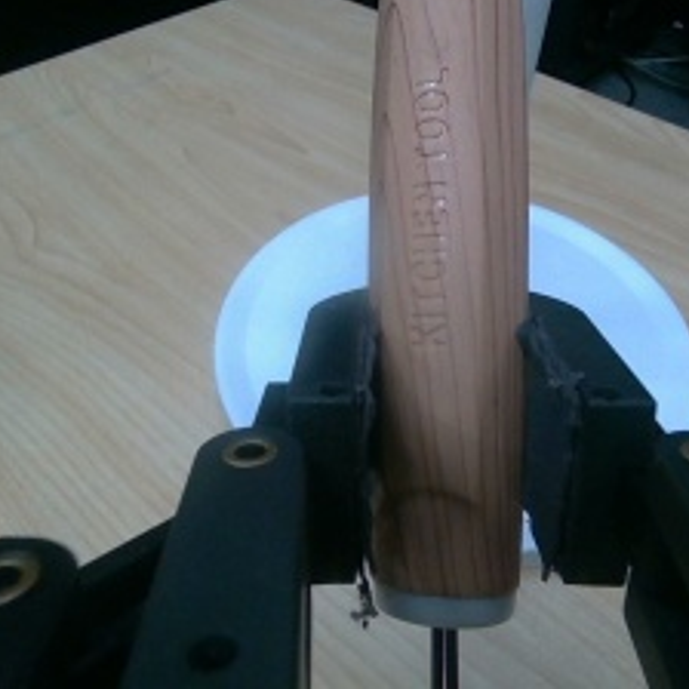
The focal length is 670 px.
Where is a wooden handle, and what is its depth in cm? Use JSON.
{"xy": [453, 259], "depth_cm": 9.1}
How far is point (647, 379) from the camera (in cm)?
27.8
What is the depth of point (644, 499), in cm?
7.4
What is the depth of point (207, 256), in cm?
34.6
